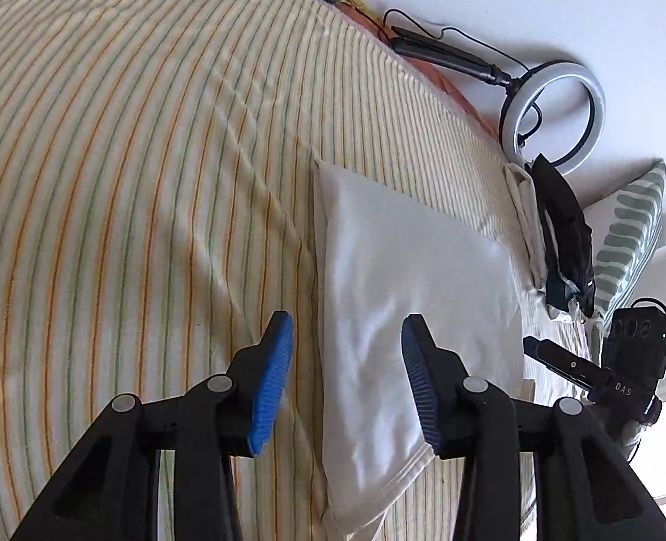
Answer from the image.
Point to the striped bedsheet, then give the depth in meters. (131,168), 0.113 meters
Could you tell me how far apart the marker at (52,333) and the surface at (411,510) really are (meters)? not in the image
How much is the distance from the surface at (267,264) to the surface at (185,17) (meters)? 0.168 meters
